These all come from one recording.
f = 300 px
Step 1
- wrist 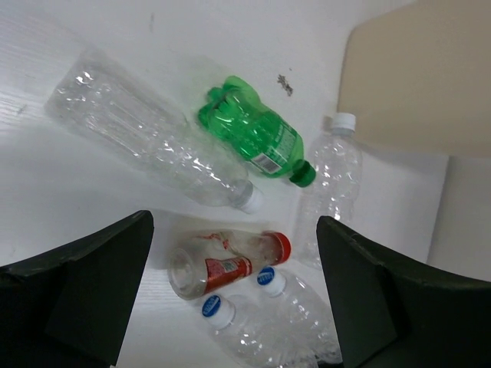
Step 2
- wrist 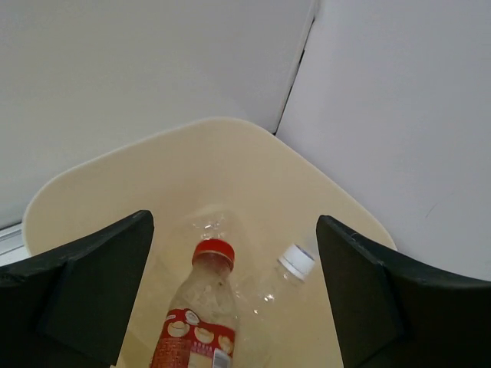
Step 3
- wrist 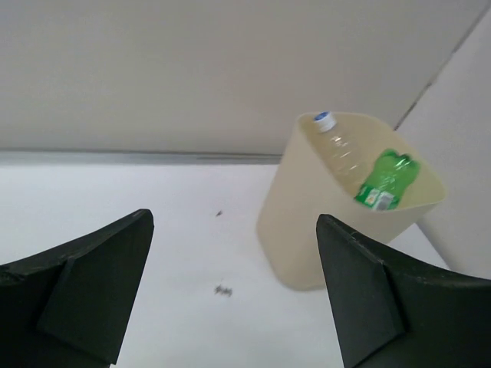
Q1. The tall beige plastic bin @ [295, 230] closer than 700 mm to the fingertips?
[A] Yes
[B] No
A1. A

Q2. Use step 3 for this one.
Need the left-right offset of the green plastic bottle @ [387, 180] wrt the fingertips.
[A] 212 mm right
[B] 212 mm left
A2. A

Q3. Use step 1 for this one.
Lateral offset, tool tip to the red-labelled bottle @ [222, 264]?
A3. 15 mm left

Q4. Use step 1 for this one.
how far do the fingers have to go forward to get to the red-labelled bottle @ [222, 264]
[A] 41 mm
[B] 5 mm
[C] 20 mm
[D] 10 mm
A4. A

